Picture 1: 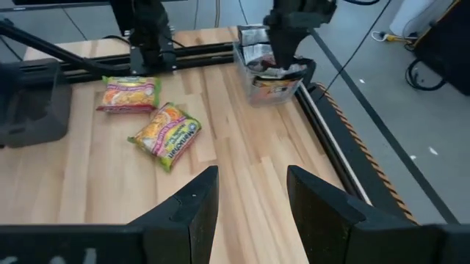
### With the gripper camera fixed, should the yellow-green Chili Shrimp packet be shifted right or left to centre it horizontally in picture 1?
right

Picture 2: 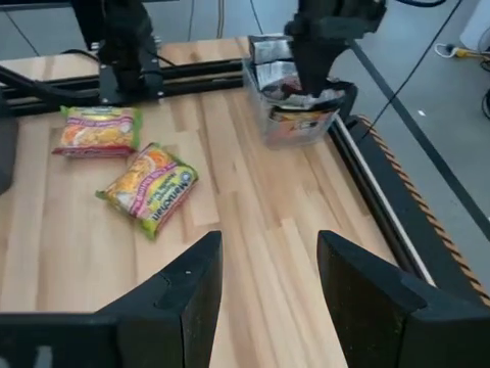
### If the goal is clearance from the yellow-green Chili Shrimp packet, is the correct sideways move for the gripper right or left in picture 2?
right

